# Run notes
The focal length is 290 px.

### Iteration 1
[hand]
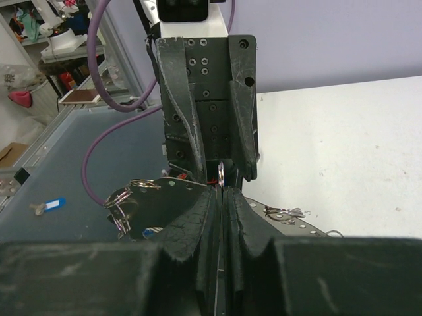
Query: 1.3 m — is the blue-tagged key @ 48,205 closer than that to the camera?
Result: yes
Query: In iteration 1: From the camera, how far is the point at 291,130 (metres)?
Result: The estimated depth of the point at 291,130 from the camera is 0.594 m.

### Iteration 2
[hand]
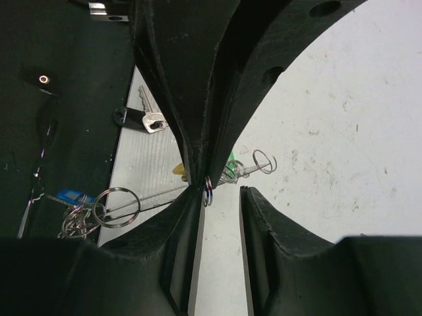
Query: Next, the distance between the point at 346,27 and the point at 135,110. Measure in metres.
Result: The 3D distance between the point at 346,27 and the point at 135,110 comes to 0.379 m.

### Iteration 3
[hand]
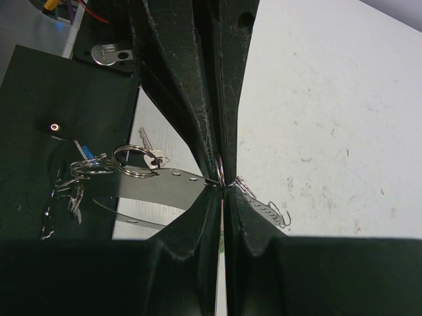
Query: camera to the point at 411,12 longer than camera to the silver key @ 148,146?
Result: yes
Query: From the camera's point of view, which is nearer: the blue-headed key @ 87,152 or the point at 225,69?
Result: Out of the blue-headed key @ 87,152 and the point at 225,69, closest to the camera is the point at 225,69.
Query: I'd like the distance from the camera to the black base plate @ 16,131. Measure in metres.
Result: Looking through the camera, the black base plate @ 16,131 is about 0.297 m away.

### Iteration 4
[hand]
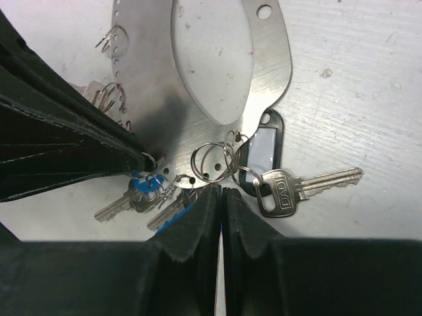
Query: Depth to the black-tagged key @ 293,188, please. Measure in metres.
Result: The estimated depth of the black-tagged key @ 293,188 from the camera is 0.144 m.
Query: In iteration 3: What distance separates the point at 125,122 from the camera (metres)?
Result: The estimated depth of the point at 125,122 from the camera is 0.342 m.

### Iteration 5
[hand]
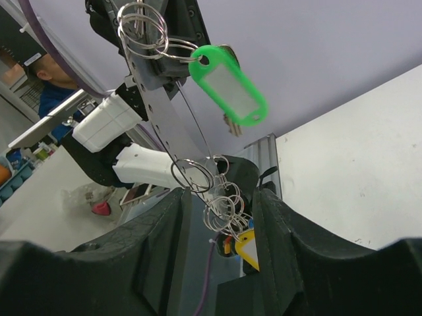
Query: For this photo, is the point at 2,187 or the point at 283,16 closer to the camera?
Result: Between the point at 2,187 and the point at 283,16, the one closer to the camera is the point at 283,16.
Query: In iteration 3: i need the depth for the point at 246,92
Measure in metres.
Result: The point at 246,92 is at a depth of 0.425 m.

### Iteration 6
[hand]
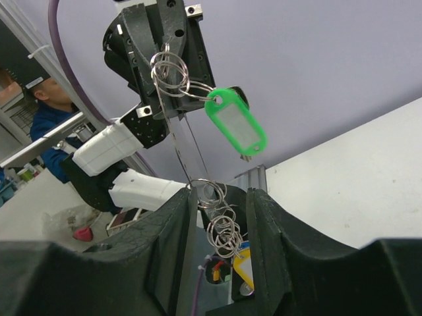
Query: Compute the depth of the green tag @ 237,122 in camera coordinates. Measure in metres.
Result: In this image, the depth of the green tag @ 237,122 is roughly 0.170 m.
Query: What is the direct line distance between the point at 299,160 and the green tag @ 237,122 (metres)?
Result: The point at 299,160 and the green tag @ 237,122 sit about 0.574 m from each other.
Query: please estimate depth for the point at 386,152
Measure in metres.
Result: The point at 386,152 lies at roughly 0.551 m from the camera.
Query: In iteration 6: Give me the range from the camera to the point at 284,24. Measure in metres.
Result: The point at 284,24 sits 0.597 m from the camera.
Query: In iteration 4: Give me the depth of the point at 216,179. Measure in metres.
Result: The estimated depth of the point at 216,179 from the camera is 0.165 m.
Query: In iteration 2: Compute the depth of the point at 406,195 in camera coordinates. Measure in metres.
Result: Seen from the camera, the point at 406,195 lies at a depth of 0.473 m.
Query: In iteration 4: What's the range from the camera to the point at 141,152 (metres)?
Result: Seen from the camera, the point at 141,152 lies at a depth of 0.174 m.
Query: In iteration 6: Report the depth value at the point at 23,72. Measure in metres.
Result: The depth of the point at 23,72 is 0.825 m.
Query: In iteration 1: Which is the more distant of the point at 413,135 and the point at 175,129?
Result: Of the two, the point at 413,135 and the point at 175,129, the farther is the point at 413,135.
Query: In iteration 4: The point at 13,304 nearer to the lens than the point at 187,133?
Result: yes
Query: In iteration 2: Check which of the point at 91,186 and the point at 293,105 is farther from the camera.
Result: When the point at 91,186 and the point at 293,105 are compared by camera distance, the farther is the point at 293,105.
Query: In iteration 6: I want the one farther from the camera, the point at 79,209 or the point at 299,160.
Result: Of the point at 79,209 and the point at 299,160, the one sitting further away is the point at 79,209.
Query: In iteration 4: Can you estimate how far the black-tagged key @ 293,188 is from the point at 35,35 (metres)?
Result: In the real scene, the point at 35,35 and the black-tagged key @ 293,188 are separated by 0.263 m, point to point.
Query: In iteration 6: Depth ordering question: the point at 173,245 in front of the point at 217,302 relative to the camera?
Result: yes
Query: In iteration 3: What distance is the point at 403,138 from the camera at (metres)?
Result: The scene depth at the point at 403,138 is 0.537 m.
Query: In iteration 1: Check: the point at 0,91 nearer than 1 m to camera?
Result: no
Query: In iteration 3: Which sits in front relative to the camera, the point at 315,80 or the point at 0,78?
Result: Depth-wise, of the point at 315,80 and the point at 0,78, the nearer is the point at 0,78.
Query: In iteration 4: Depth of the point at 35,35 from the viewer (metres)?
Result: The z-distance from the camera to the point at 35,35 is 0.262 m.
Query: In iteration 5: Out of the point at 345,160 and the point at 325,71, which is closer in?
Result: In the depth comparison of the point at 345,160 and the point at 325,71, the closer one is the point at 345,160.
